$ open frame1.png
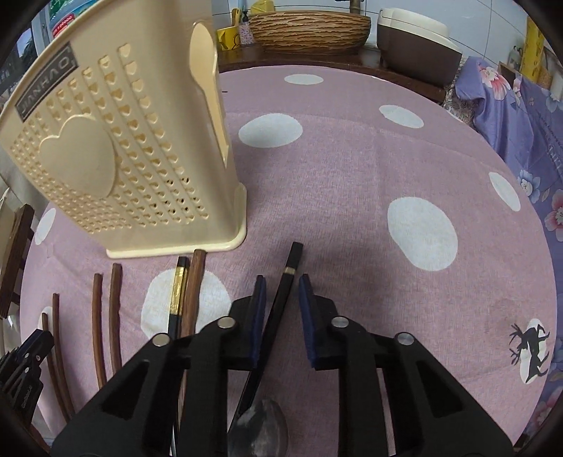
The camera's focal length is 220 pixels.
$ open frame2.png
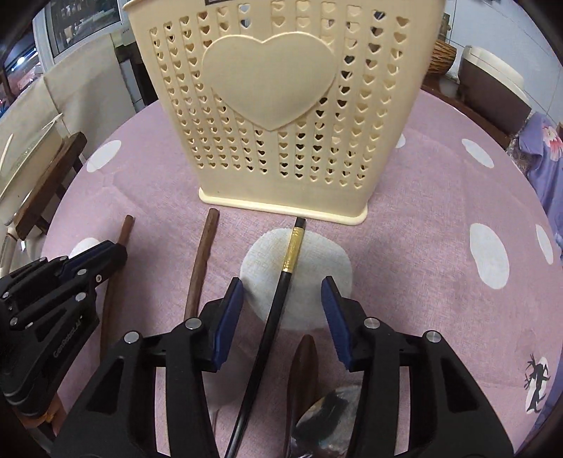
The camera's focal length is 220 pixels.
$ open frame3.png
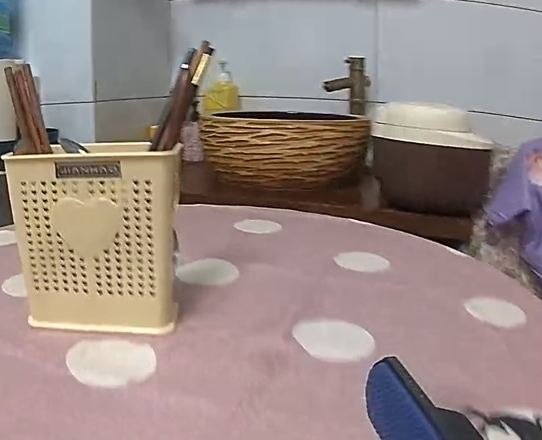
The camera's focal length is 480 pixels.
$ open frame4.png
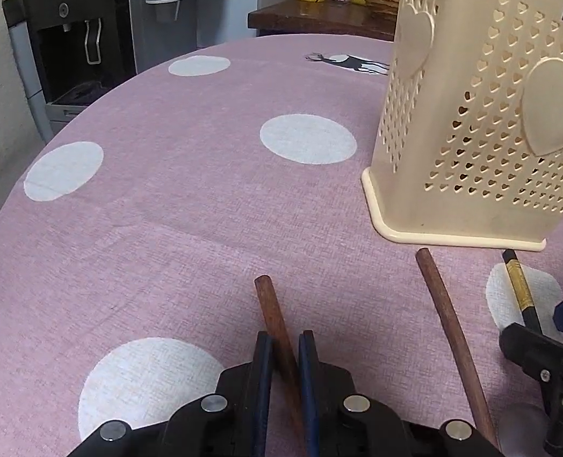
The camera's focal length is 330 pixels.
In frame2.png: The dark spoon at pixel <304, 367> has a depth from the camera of 9 cm.
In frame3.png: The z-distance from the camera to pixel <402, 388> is 10 cm.
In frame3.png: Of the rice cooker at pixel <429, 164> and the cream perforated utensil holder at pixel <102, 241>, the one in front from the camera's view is the cream perforated utensil holder.
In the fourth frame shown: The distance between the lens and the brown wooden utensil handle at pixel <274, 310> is 13 cm.
